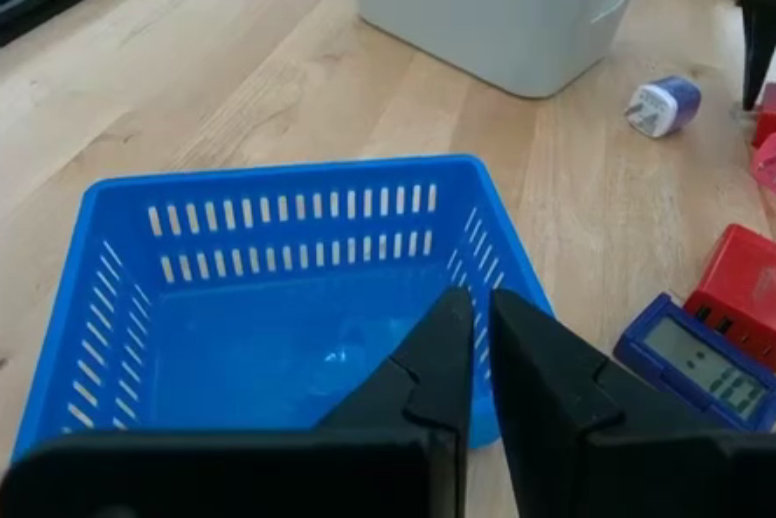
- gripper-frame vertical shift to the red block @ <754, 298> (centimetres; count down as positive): 6.5
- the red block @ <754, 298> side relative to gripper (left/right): right
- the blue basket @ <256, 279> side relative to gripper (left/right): left
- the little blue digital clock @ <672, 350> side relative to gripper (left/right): right
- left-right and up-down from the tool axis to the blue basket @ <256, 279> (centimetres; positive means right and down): [-8.6, 5.9]
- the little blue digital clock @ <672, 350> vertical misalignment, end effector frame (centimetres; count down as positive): 8.3
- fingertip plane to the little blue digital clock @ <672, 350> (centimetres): 10.8
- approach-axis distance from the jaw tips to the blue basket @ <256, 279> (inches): 5.1
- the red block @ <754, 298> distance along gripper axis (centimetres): 12.1
